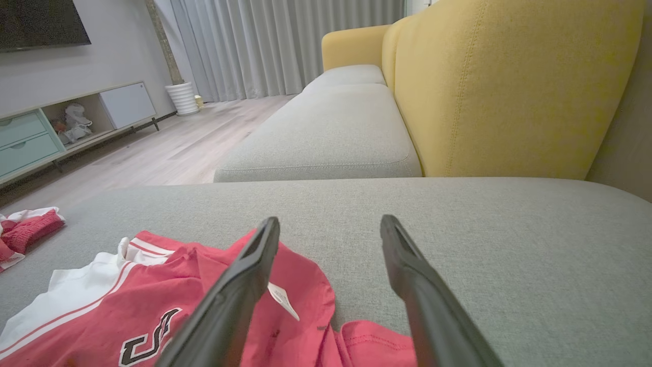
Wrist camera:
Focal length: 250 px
- Distance between the surface at [342, 308] and the garment at [168, 295] please
Report lengths in metres. No need to be exact.
- Around 0.15 m
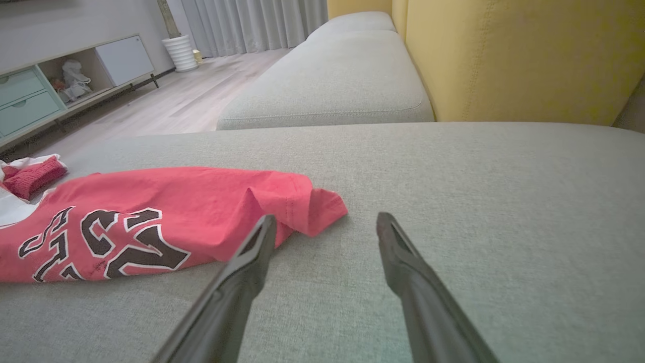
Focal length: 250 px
- Distance between the white ribbed pot at [180, 51] and the surface at [330, 98] please
Report lengths in metres. No need to be exact.
- Around 3.33 m
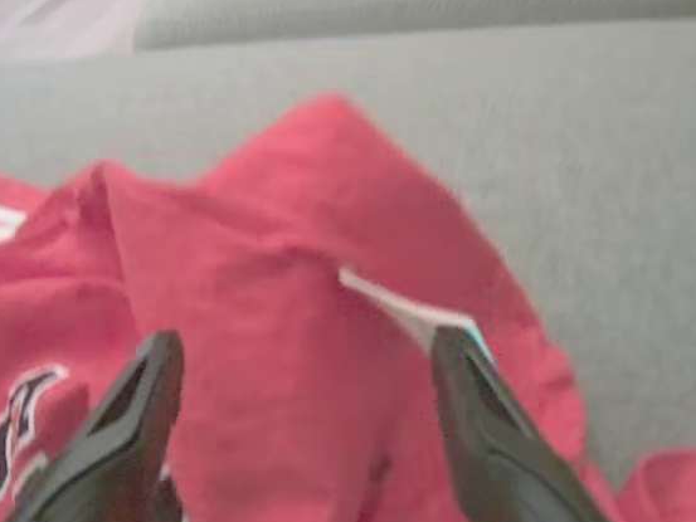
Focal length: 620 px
- Distance between the garment at [297, 273] and the surface at [28, 1] please
Report lengths in metres. No need to be exact.
- Around 2.24 m
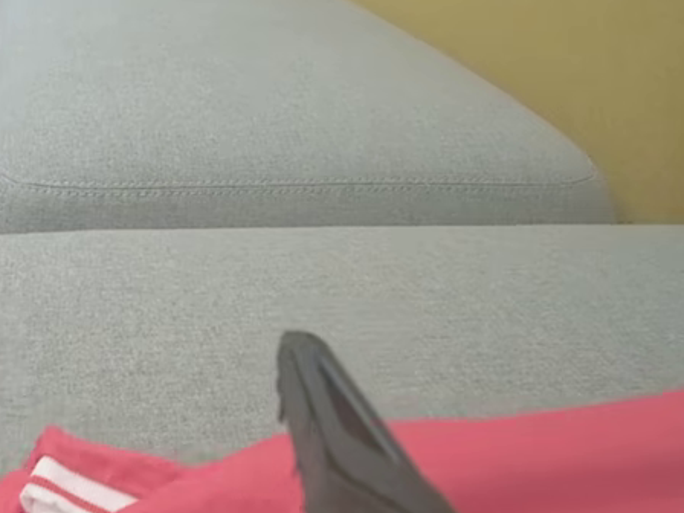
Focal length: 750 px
- Distance between the garment at [674, 506] and the surface at [667, 90] please
Report lengths in metres. No need to be exact.
- Around 0.59 m
